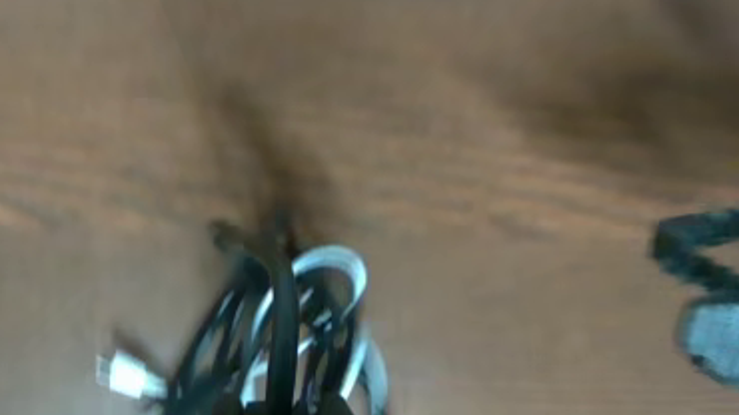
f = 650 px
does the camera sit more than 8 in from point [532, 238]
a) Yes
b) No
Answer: a
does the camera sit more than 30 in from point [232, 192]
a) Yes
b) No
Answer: b
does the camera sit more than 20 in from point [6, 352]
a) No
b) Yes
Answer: a
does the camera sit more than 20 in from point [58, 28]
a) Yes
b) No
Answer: b
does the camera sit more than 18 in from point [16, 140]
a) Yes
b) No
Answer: b
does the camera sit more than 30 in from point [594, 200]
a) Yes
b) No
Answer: b
